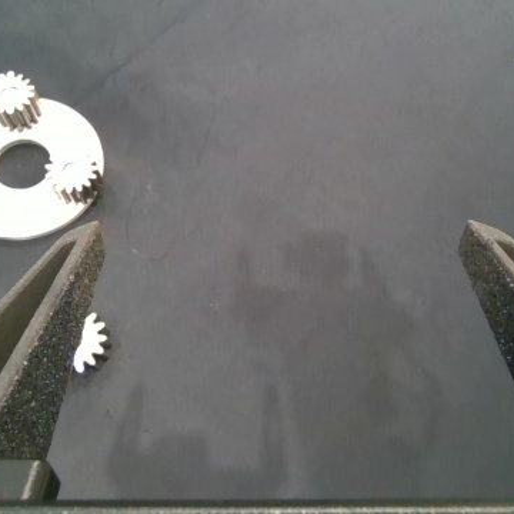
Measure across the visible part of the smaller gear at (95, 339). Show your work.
Real size ≈ 3.5 cm
Opposite edges: (87, 368), (101, 322)
Size in pixels = sqrt((101 - 87)^2 + (368 - 322)^2) = 48 px
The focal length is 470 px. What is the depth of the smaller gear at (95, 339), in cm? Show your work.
Depth = focal length * real size / size in pixels = 470 * 3.5 / 48 = 34.3 cm
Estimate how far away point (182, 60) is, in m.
0.469
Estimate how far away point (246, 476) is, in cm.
35.0
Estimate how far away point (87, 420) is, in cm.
35.2
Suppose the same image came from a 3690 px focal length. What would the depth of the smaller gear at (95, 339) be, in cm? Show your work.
Depth = focal length * real size / size in pixels = 3690 * 3.5 / 48 = 269.1 cm
